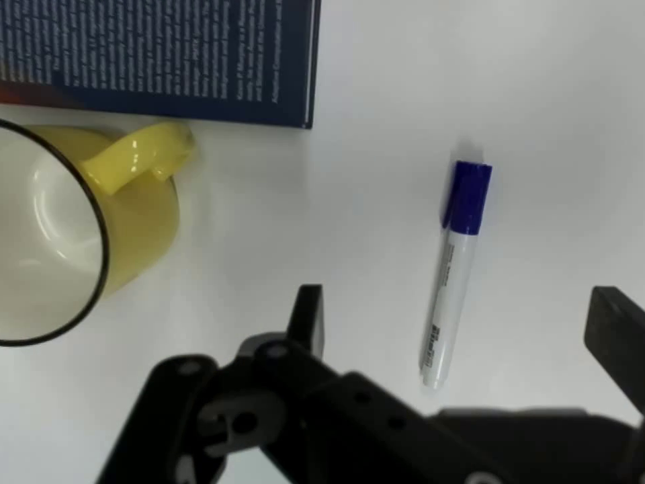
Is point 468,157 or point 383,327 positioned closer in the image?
point 468,157

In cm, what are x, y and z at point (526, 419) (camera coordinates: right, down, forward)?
(3.9, 3.4, 9.2)

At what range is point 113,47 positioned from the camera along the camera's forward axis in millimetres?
229

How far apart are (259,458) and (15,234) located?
7.63 inches

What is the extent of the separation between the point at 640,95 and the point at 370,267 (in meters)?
0.17

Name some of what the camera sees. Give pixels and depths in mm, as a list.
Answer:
- marker (454,282): 264 mm
- mug (142,221): 239 mm

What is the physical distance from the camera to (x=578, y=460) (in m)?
0.08

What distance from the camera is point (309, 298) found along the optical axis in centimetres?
14.6

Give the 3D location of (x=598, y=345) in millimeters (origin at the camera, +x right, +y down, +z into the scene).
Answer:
(86, 32, 146)

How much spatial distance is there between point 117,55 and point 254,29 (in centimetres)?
6.3

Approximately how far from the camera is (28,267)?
27.2 centimetres

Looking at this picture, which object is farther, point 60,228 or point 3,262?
point 60,228

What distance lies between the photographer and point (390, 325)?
0.29 meters

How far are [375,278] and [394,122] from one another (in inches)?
3.47

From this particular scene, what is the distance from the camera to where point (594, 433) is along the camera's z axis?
0.09 m

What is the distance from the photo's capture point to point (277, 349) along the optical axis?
0.12 m

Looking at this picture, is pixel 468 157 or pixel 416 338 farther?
pixel 416 338

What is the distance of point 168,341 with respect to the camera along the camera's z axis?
0.31m
